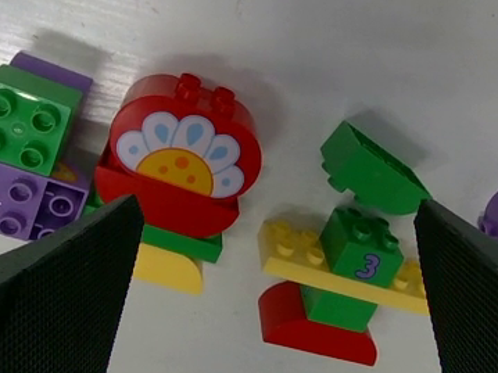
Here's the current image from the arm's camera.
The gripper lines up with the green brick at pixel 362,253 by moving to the right.
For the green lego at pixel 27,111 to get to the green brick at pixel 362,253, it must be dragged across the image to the right.
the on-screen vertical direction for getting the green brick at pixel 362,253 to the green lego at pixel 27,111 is up
